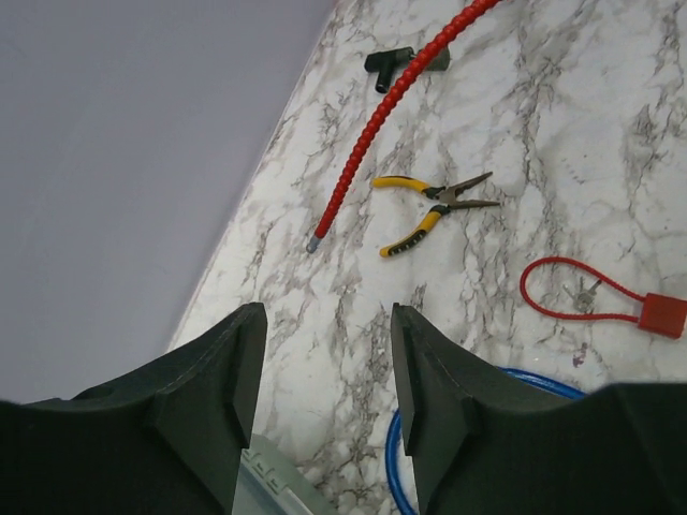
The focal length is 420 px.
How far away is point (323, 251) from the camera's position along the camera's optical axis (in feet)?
1.835

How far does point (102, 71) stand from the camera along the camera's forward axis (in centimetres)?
46.1

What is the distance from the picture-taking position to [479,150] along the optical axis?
1.699ft

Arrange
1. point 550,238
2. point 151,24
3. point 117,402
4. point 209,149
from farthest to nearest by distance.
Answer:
1. point 209,149
2. point 151,24
3. point 550,238
4. point 117,402

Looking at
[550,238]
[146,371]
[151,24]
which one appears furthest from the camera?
[151,24]

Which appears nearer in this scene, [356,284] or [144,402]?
[144,402]

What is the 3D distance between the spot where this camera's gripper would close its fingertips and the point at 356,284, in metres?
0.372

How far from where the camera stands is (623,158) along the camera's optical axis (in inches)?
17.43

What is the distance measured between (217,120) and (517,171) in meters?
0.415

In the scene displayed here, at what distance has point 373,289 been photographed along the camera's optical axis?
50.9 cm

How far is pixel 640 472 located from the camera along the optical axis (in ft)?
0.102

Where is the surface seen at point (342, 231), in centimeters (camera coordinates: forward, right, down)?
(55.9, -0.5, -4.2)

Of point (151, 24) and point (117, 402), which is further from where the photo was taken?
point (151, 24)

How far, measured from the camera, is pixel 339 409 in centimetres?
47.1

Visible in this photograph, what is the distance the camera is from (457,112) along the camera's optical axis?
1.812 ft

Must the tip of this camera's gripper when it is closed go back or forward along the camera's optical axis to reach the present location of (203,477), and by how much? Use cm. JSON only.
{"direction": "back", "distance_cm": 6.4}

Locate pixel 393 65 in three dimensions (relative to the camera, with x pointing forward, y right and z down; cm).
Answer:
(60.9, 6.7, -28.7)

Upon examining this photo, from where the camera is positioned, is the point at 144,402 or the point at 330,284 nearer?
the point at 144,402

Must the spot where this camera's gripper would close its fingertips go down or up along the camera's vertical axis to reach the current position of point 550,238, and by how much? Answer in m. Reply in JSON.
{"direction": "up", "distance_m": 0.044}

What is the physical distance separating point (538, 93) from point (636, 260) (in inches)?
9.32

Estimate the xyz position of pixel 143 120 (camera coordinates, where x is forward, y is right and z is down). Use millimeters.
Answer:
(513, -251, -175)

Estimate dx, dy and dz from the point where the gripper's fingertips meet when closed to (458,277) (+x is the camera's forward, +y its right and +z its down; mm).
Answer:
(321, 132, -3)

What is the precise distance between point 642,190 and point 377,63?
0.392m

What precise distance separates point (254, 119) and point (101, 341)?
1.279 ft

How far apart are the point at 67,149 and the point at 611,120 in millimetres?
597

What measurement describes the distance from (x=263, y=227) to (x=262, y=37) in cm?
29.3

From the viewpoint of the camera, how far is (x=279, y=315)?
0.551 metres
